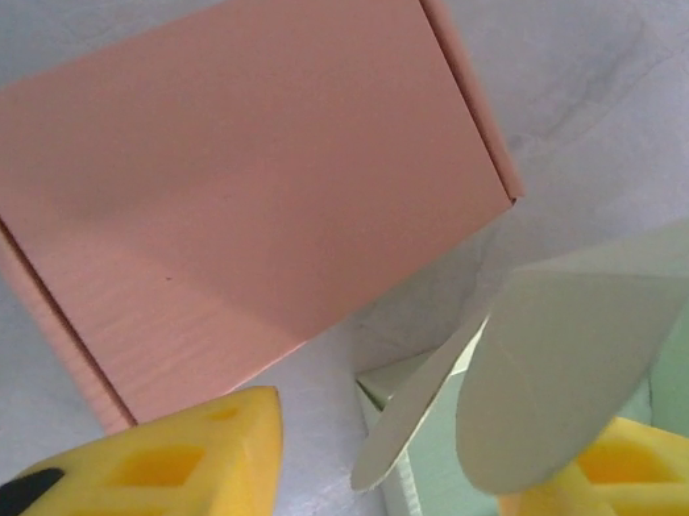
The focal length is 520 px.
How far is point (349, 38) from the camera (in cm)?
16.4
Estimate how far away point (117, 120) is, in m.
0.140
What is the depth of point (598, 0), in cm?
25.5
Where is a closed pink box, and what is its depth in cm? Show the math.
Position in the image: (231, 152)
Edge pixels: (8, 282), (483, 96)
Size in pixels = √((483 − 8)² + (282 − 96)²) = 510 px
Physical size ≈ 15.3 cm
Distance from the camera = focal length × physical size ÷ size in pixels = 520 × 15.3 ÷ 510 = 15.6 cm
